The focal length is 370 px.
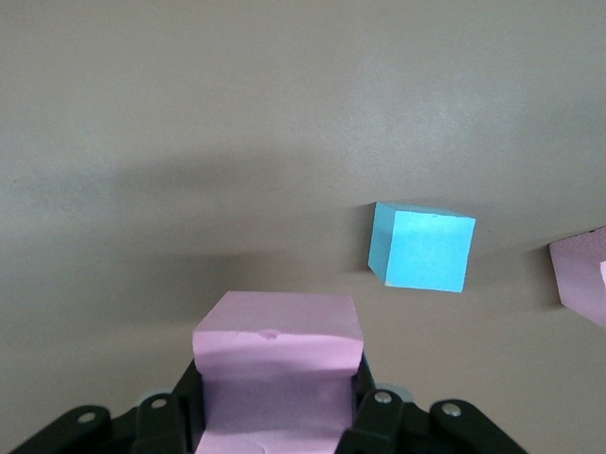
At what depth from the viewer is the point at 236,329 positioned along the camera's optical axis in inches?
5.16

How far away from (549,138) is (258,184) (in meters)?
0.26

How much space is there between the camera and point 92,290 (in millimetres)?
334

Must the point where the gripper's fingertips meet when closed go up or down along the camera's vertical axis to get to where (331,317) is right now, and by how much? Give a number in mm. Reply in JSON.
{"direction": "up", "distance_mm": 24}

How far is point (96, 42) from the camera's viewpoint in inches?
11.68

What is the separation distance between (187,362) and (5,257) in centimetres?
18.8

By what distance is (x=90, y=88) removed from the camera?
303 millimetres

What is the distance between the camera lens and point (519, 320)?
34.9cm

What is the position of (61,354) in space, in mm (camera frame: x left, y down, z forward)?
(231, 119, 343)

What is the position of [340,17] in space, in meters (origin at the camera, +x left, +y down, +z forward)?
(-0.029, -0.173, 0.298)

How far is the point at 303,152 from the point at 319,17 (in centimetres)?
11.0

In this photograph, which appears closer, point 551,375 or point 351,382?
point 351,382

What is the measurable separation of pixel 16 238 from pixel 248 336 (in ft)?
1.01

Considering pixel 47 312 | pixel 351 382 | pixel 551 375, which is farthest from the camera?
pixel 551 375

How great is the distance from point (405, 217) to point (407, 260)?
0.109ft

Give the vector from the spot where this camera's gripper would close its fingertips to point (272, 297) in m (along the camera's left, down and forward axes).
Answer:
(0.005, -0.027, 0.008)

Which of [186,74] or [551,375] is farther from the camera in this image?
[551,375]

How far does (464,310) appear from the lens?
1.134 feet

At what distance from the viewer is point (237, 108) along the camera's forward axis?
0.31 meters

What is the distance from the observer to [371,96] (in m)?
0.31

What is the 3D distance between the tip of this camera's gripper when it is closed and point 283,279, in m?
0.17

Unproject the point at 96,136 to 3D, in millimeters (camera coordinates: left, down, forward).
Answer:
(178, -78, 310)

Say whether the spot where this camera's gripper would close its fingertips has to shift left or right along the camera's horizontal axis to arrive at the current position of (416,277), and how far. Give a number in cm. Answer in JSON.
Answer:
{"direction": "right", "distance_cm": 9.5}

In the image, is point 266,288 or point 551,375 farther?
point 551,375

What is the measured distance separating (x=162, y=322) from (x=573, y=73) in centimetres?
42.5

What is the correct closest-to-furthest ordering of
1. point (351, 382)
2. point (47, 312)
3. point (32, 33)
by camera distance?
point (351, 382), point (32, 33), point (47, 312)

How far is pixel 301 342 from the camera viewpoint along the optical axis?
129 millimetres
